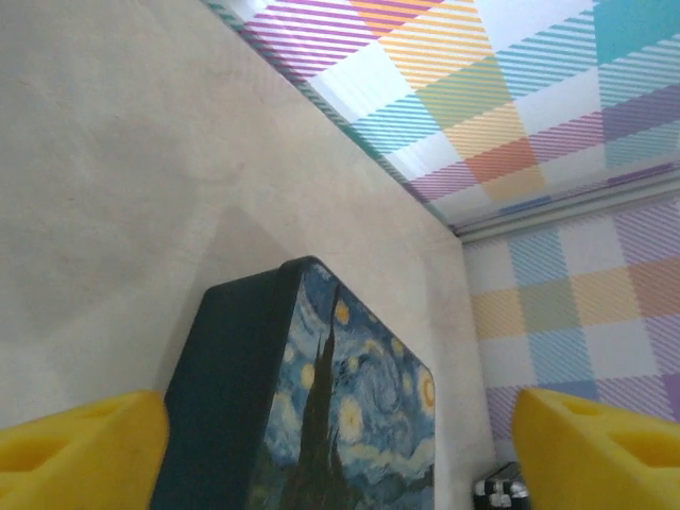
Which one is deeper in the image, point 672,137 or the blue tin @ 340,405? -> Point 672,137.
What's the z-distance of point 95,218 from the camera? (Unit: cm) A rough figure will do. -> 20 cm.
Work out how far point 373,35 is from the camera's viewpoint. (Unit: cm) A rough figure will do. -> 38 cm.
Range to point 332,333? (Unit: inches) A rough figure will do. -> 9 in.
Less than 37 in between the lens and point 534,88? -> Yep.
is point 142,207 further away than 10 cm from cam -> Yep.
